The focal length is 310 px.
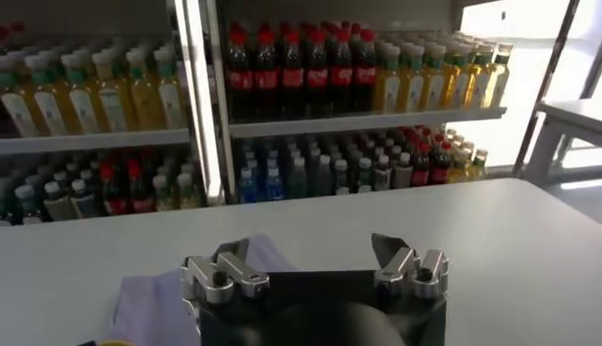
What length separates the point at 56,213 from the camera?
0.871 m

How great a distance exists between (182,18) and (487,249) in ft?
2.252

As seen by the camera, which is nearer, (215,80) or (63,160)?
(215,80)

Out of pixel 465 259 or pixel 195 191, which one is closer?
pixel 465 259

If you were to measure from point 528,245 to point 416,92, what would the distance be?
69.9 centimetres

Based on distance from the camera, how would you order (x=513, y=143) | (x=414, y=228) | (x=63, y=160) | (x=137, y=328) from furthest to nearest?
(x=513, y=143) > (x=63, y=160) > (x=414, y=228) > (x=137, y=328)

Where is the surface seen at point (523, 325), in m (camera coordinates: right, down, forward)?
(0.175, 0.121, 0.243)

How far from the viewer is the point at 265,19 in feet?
3.523

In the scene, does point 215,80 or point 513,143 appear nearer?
point 215,80

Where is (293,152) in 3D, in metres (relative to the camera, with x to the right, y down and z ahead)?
(-0.033, -0.070, 1.010)

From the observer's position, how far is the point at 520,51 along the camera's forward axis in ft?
5.173

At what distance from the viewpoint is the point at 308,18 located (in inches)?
43.48

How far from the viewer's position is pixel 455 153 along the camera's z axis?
103.0 cm

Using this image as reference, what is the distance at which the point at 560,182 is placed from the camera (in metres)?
2.077

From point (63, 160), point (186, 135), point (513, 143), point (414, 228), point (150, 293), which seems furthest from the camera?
point (513, 143)

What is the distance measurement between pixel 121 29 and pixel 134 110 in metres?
0.381

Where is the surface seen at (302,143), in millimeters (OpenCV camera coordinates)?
(-6, -111, 1114)

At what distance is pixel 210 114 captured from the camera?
0.744m

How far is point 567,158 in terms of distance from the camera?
6.795 feet

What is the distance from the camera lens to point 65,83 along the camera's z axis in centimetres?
79.2

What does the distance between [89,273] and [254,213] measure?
170 mm

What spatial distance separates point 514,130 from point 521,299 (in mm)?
1912

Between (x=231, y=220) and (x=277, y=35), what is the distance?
665mm
